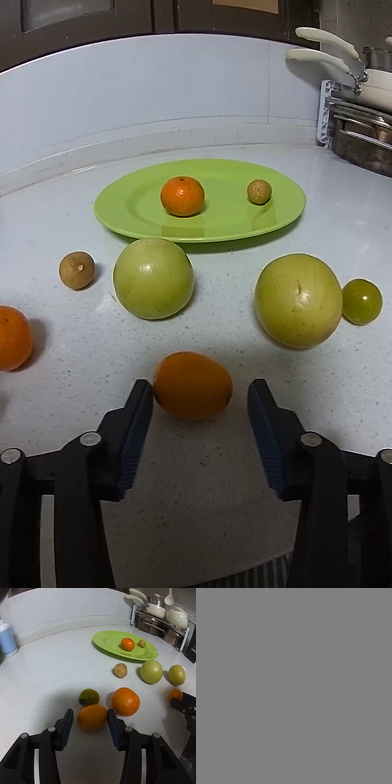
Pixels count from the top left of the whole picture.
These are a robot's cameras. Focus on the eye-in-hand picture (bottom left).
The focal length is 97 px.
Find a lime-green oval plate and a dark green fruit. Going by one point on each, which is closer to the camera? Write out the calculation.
Lime-green oval plate: at (112, 642), depth ≈ 29.0 cm
Dark green fruit: at (89, 697), depth ≈ 12.8 cm
Depths: 12.8 < 29.0
Closer: dark green fruit
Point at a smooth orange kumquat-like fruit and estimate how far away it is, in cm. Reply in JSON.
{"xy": [92, 717], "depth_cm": 10.1}
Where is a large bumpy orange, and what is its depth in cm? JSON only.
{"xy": [125, 701], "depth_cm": 11.1}
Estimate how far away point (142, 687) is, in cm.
17.0
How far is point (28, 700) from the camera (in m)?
0.148
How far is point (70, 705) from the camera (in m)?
0.145
